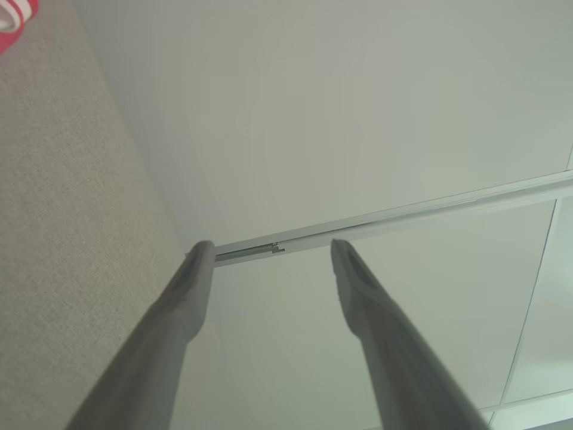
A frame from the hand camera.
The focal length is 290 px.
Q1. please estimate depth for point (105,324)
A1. Around 21.7cm.

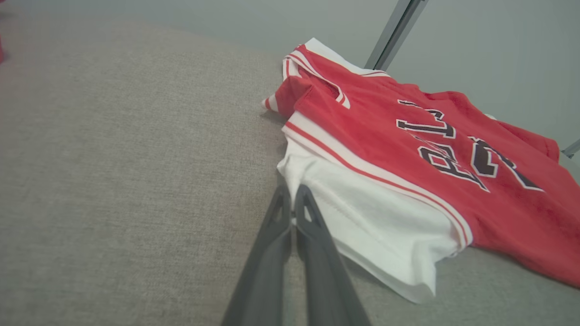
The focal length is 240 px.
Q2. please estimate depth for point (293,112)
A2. Around 19.4cm.

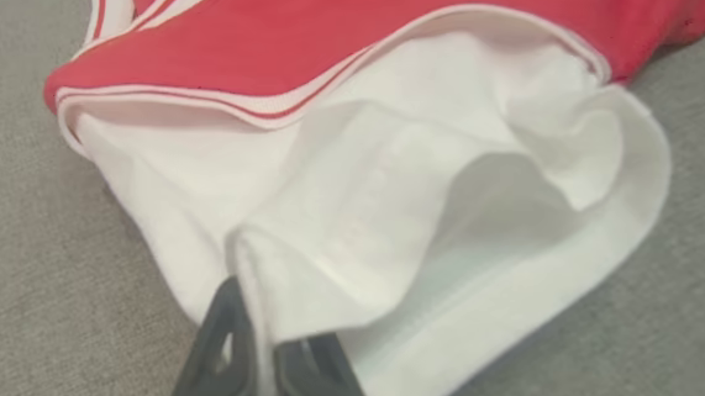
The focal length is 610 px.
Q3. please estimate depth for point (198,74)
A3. Around 18.5cm.

